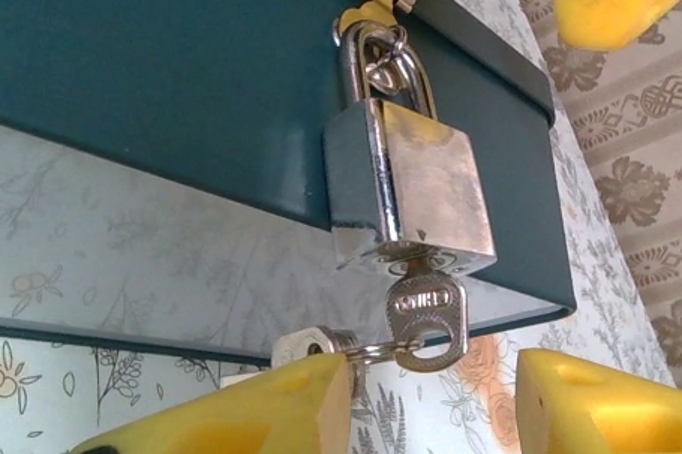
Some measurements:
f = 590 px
In the gripper frame, what is the left/right and up/down move toward the padlock at (408, 201)? I need it in centimetres. Answer in a sentence.
=> The offset is 0.4 cm to the left and 2.6 cm up.
You're looking through the wrist camera. How would you move to aim straight at the key at (427, 298)? I need it in centimetres. Reply in plain English.
=> 0.1 cm to the left and 0.8 cm up to line up with the key at (427, 298).
Tell me how far into the scene the key at (427, 298) sits, measured from the camera. I need it in centimetres. Tell me briefly.
=> 9.9 cm or so.
In the approach direction, what's the distance between the fingertips and the padlock at (408, 201)? I need it in centimetres. Tell me briefly.
=> Approximately 1.2 cm.
